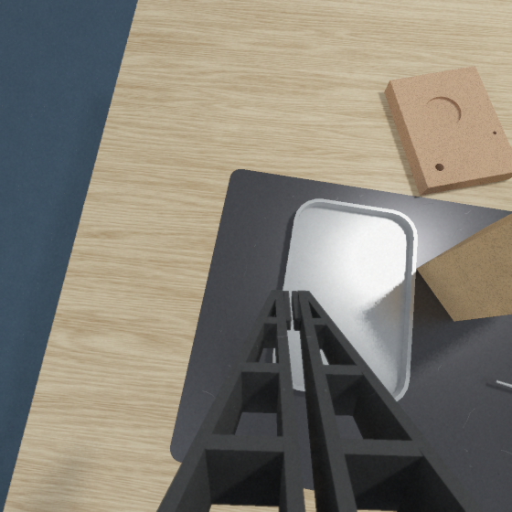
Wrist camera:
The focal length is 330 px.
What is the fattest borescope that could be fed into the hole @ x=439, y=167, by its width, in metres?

0.01

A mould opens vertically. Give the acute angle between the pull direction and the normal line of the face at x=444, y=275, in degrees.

90

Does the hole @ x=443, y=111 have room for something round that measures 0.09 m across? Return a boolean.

False

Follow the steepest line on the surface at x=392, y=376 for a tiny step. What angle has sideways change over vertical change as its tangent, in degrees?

90

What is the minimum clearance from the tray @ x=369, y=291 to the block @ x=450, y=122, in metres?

0.04

